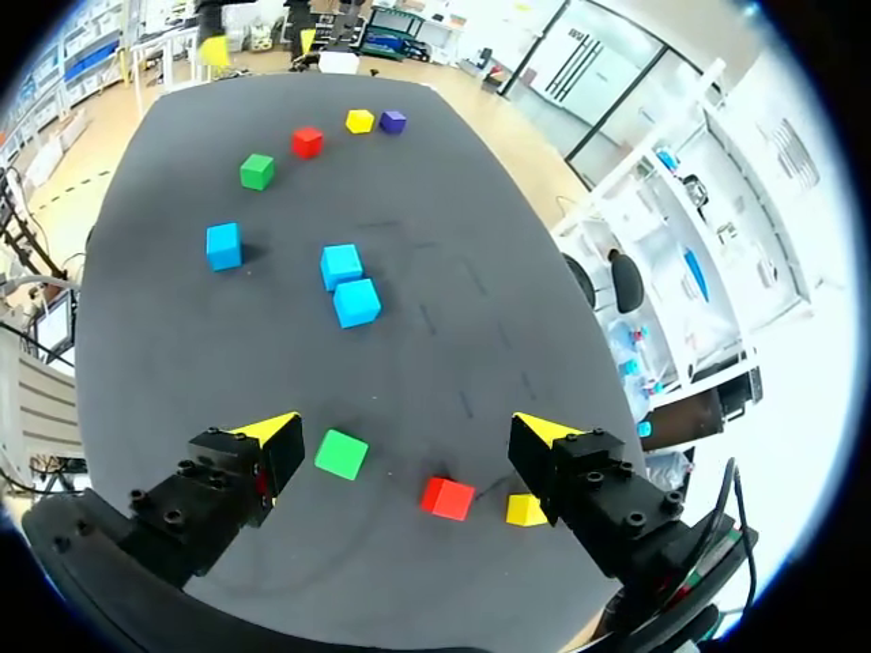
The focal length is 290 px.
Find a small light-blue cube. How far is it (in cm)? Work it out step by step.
Pixel: (340, 259)
Endpoints: (322, 270), (359, 261)
Span in pixels = √((359 - 322)² + (270 - 261)²) = 38 px
Physical span ≈ 3.4 cm
Depth = focal length · physical span / span in pixels = 290 · 3.4 / 38 = 25.9 cm
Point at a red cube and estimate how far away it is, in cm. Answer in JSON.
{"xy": [445, 497], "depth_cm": 19.0}
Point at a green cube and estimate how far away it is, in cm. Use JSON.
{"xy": [340, 456], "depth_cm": 17.8}
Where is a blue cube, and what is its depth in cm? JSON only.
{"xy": [222, 237], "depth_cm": 20.7}
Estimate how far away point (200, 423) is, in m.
0.170
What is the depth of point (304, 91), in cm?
39.4
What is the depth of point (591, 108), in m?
2.075
